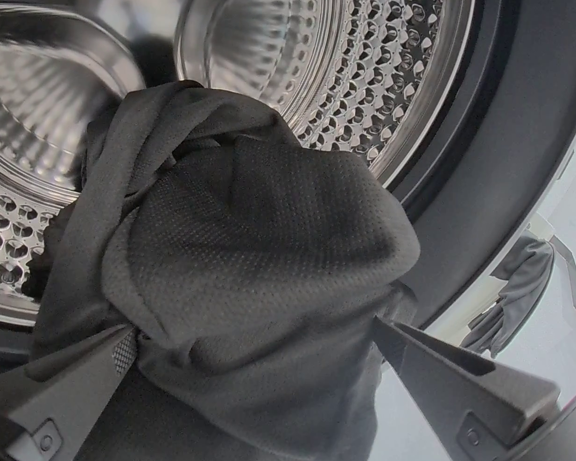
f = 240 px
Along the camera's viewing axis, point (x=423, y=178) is 13.2 centimeters out.
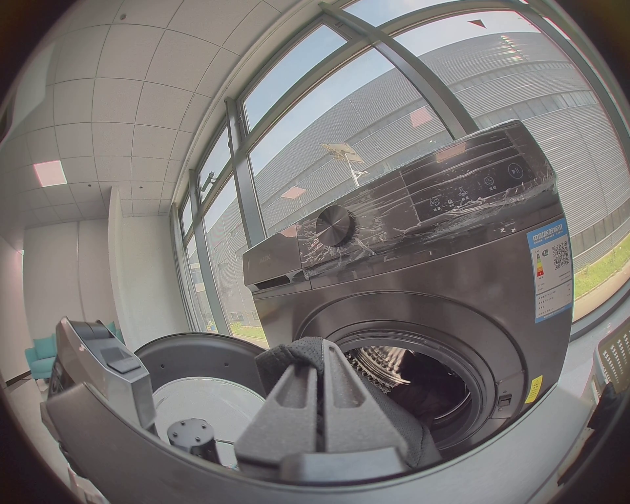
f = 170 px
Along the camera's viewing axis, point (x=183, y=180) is 241.7 centimeters out.
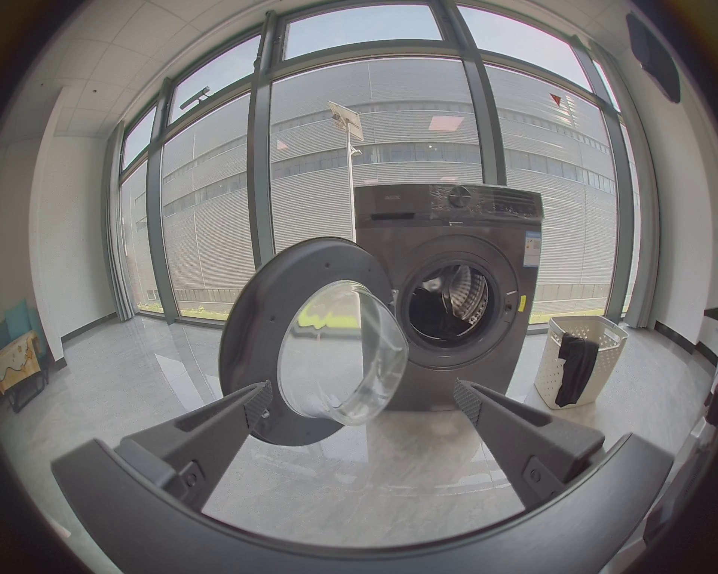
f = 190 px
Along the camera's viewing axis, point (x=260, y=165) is 107.0 centimeters out.
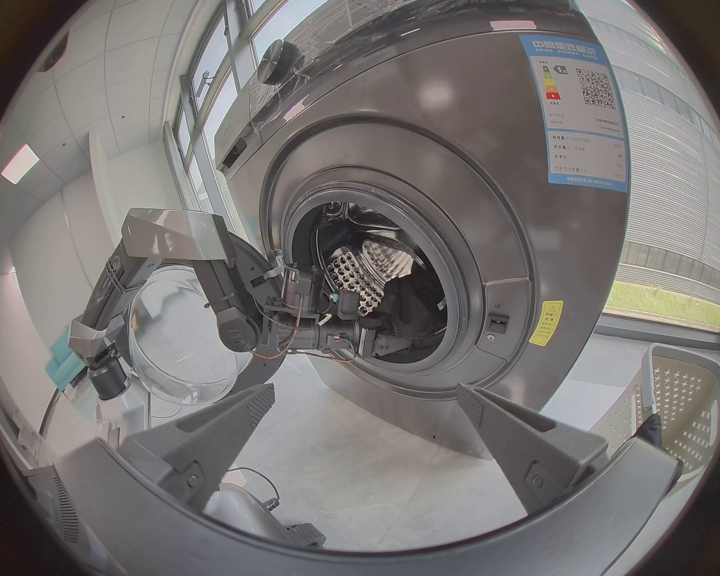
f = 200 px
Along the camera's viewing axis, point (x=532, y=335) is 15.0 centimeters out.
